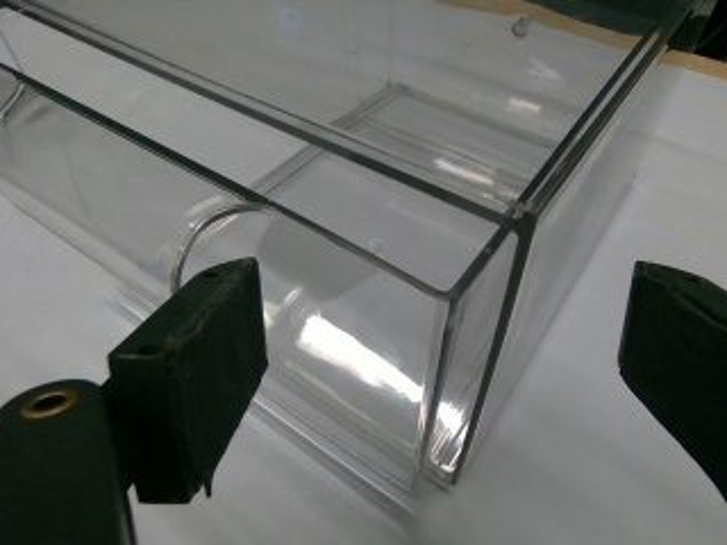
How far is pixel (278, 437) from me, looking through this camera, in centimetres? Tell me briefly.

The distance between the lens and pixel (278, 437) is 16.5 centimetres.

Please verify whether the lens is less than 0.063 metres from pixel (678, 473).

no

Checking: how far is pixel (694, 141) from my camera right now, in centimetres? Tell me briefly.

The distance between the lens and pixel (694, 141) is 26.7 centimetres.

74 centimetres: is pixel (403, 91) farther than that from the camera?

no

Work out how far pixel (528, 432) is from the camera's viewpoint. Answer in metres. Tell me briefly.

The z-distance from the camera to pixel (528, 432) is 0.162 metres.

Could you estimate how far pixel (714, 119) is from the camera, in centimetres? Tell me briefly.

From the viewpoint of this photo, pixel (714, 119) is 28.3 centimetres away.

